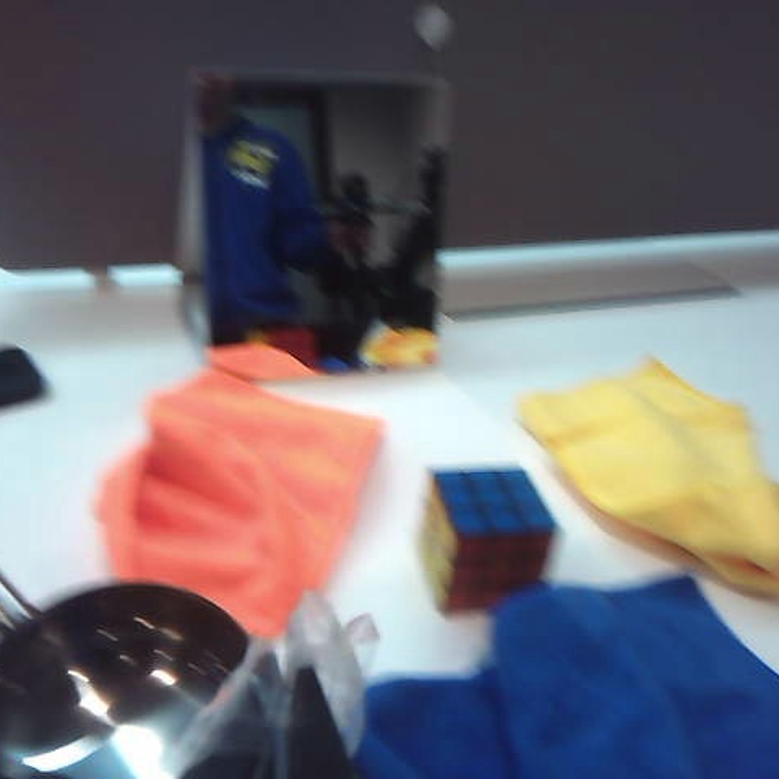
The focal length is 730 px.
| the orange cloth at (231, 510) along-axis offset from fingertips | 27.6cm. |
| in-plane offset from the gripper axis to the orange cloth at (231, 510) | Left: 6.5cm, down: 18.9cm. |
